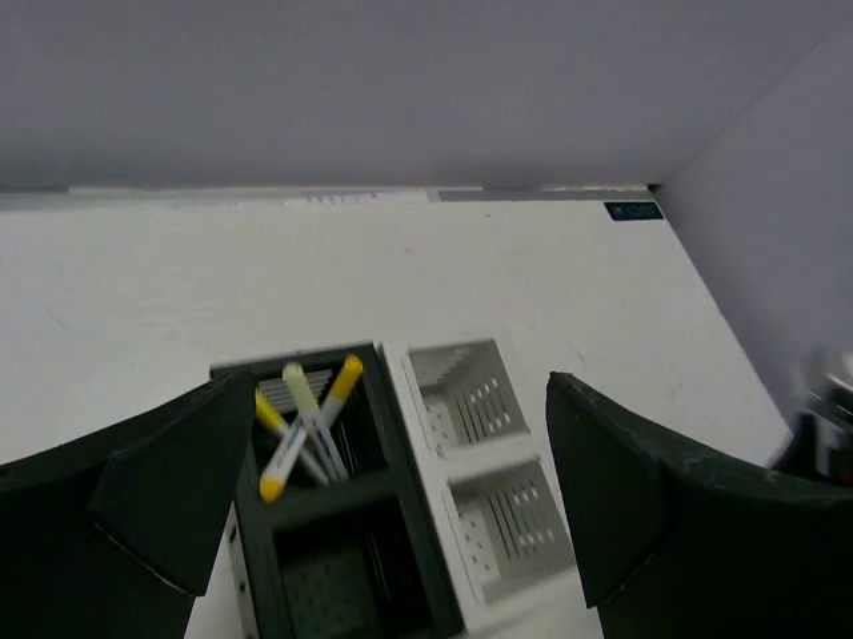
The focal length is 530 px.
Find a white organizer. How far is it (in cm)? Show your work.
Location: (484, 459)
Edges: (450, 343), (531, 612)
Size in the image = sqrt((531 - 450)^2 + (612 - 343)^2) = 281 px
Real size: about 18.2 cm
Distance from the camera = focal length * real size / size in the image = 530 * 18.2 / 281 = 34.3 cm
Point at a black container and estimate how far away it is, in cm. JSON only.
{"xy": [341, 559], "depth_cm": 38.4}
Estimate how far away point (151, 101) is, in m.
0.430
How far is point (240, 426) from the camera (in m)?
0.139
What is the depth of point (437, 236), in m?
0.604
